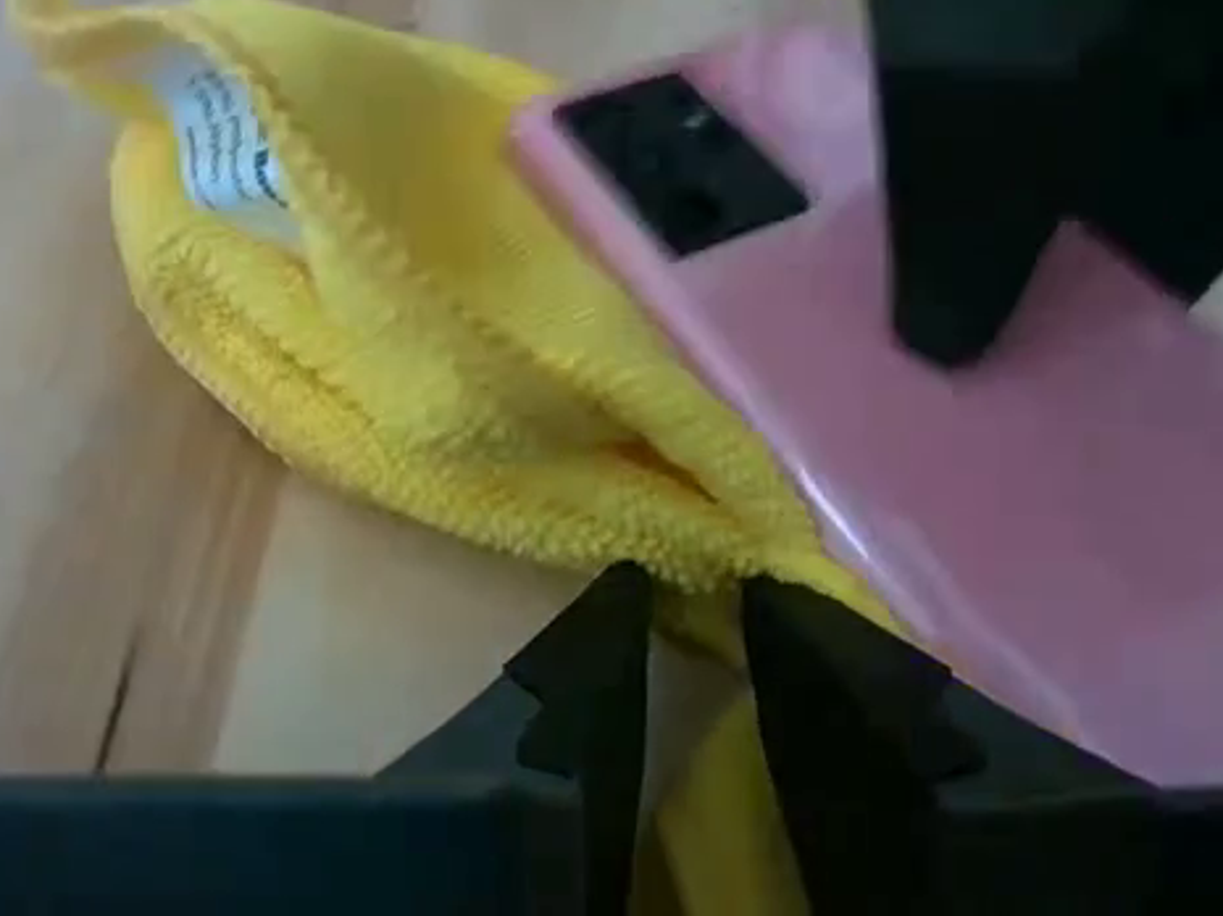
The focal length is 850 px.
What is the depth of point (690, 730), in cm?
10.6
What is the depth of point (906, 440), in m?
0.10
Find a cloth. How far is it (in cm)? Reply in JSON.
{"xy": [424, 351], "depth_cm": 10.8}
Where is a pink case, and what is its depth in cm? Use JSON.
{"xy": [1132, 546], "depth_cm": 10.0}
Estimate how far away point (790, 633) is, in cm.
8.5
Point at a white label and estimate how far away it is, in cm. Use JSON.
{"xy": [227, 161], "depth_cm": 11.7}
